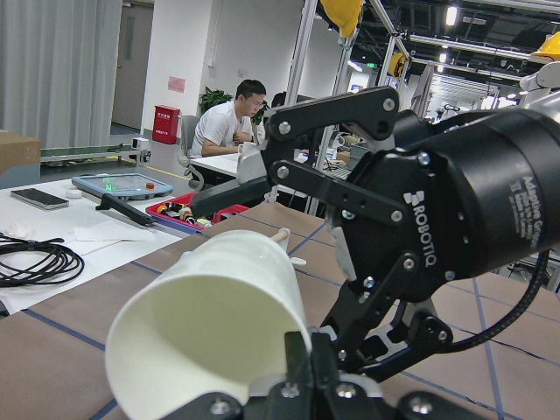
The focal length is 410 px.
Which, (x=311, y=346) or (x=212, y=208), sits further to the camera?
(x=212, y=208)

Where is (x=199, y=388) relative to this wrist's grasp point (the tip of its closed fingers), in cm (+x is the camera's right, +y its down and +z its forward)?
(-5.0, 2.4, 2.7)

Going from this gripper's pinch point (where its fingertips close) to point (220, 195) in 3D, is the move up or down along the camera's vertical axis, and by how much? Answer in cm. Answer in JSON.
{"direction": "up", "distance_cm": 6.5}

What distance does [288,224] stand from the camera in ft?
4.233

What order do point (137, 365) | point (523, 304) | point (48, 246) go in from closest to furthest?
1. point (137, 365)
2. point (523, 304)
3. point (48, 246)

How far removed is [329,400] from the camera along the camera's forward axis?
0.370 feet

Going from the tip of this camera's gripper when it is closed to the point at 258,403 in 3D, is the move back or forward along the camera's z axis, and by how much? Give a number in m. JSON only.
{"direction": "back", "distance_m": 0.045}

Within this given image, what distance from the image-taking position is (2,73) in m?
3.261

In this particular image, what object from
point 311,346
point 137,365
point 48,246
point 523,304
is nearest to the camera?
point 311,346

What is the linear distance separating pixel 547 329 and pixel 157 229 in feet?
3.458

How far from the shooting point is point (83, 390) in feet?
1.645

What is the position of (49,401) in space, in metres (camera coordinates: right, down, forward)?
(-0.274, 0.223, 0.476)

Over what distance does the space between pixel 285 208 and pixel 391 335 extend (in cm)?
121.9

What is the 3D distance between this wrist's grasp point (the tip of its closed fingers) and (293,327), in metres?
0.032

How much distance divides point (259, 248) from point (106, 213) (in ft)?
3.851

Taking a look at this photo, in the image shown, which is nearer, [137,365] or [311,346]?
[311,346]

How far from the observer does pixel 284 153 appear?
0.184 meters

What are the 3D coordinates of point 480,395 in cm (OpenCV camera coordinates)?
(32.5, 30.1, 66.3)

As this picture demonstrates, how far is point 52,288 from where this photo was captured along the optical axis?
32.37 inches

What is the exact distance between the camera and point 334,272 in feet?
3.302

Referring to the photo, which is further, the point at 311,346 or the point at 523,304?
the point at 523,304

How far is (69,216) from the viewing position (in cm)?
117.3

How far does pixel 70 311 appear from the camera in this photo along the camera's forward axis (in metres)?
0.644

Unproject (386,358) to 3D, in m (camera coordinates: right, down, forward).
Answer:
(0.056, 0.079, 0.219)

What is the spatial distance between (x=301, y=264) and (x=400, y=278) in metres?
0.815

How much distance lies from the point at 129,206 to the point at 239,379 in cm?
115.4

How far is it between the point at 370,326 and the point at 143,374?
0.111 m
